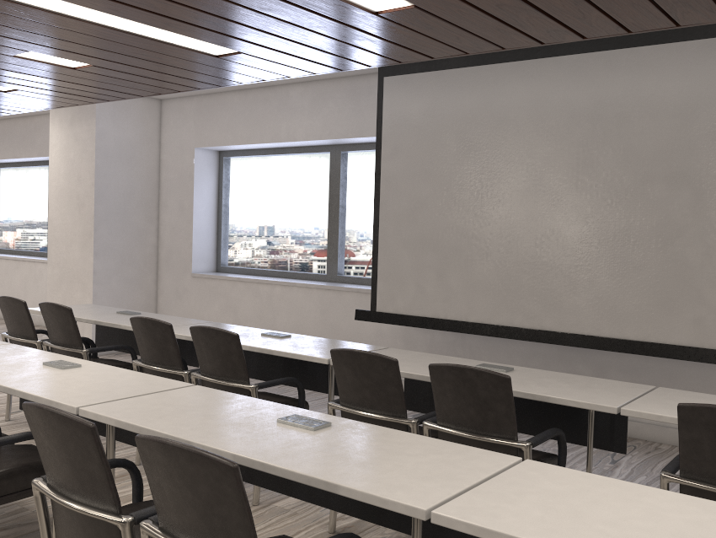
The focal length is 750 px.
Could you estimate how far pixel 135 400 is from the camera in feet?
9.61

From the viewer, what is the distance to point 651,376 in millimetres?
5512

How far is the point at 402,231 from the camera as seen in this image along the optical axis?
6021mm

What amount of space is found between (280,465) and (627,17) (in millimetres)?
2510

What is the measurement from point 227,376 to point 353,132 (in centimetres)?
365

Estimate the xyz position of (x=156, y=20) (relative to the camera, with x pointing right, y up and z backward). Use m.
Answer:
(-0.98, 1.21, -3.62)

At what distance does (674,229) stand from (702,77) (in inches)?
37.9

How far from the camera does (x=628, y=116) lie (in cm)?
494

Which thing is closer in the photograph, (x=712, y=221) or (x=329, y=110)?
(x=712, y=221)

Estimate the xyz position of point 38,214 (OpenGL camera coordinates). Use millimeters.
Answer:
(-4800, 816, -11156)

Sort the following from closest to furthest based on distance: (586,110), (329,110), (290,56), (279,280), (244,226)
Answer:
(290,56) < (586,110) < (329,110) < (279,280) < (244,226)

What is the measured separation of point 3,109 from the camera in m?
6.73

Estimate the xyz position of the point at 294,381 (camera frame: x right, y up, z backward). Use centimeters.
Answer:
(-35, -62, -415)

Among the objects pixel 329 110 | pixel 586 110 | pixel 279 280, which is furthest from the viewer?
pixel 279 280

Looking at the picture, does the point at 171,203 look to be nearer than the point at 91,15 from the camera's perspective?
No

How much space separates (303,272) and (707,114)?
445cm

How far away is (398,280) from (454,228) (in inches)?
25.7

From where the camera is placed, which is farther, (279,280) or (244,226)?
(244,226)

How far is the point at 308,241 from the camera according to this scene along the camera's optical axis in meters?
8.00

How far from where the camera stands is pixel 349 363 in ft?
11.2

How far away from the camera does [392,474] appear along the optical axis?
2.14 metres

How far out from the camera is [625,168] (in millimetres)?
4960

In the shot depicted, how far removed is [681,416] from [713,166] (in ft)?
8.52
